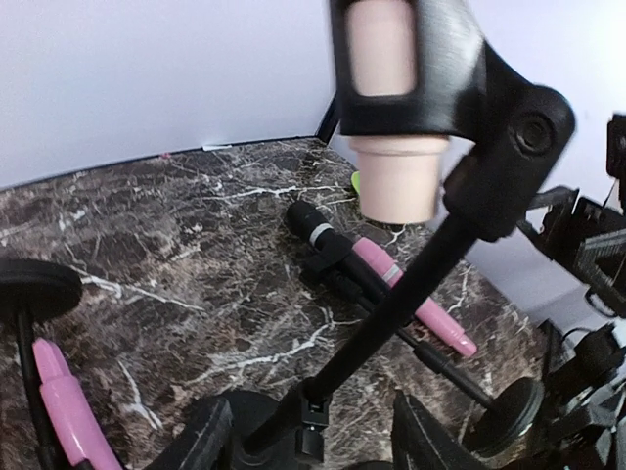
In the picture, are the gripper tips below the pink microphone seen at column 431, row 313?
yes
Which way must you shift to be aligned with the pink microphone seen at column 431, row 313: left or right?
right
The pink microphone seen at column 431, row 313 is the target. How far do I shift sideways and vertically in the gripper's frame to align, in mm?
right 171 mm, down 186 mm
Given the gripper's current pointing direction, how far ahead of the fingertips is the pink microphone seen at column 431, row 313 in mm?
~291 mm
